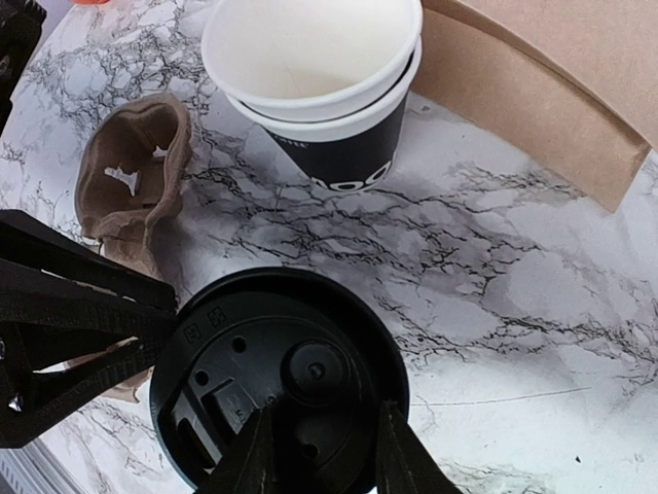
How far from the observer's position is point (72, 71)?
0.340 meters

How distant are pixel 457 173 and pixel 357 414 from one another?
0.587 ft

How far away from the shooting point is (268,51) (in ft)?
0.404

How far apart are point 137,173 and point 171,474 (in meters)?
0.242

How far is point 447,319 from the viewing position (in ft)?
0.664

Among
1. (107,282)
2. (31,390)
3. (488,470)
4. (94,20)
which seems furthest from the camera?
(94,20)

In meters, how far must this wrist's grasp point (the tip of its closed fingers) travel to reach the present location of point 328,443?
0.006

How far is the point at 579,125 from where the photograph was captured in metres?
0.179

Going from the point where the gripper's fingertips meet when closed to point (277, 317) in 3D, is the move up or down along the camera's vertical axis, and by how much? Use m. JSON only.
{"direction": "up", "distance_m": 0.031}

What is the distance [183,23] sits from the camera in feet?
1.011

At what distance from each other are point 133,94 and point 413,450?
1.197ft

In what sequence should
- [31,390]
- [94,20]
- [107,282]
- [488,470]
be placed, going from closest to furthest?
[31,390], [107,282], [488,470], [94,20]

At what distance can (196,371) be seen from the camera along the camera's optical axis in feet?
0.337

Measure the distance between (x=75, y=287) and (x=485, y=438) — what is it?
226 mm

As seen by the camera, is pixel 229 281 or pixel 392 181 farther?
pixel 392 181

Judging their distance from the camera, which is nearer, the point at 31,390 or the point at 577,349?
the point at 31,390

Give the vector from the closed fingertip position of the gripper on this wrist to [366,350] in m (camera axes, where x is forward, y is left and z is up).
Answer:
(0.006, -0.012, 0.021)

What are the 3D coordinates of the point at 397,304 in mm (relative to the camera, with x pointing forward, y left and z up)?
(210, -47, -36)

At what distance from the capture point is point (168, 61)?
29.7 centimetres

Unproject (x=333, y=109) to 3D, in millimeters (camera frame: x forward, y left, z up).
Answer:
(113, -4, 45)

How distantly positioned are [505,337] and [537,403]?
0.051 meters

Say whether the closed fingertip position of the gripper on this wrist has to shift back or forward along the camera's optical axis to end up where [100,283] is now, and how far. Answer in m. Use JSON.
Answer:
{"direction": "forward", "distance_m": 0.021}

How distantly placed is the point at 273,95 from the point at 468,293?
0.161 meters

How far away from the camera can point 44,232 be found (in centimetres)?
10.6

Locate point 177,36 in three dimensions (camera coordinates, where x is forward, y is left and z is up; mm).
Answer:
(304, 148, 214)

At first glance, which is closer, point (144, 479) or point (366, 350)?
point (366, 350)

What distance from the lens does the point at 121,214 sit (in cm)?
21.7
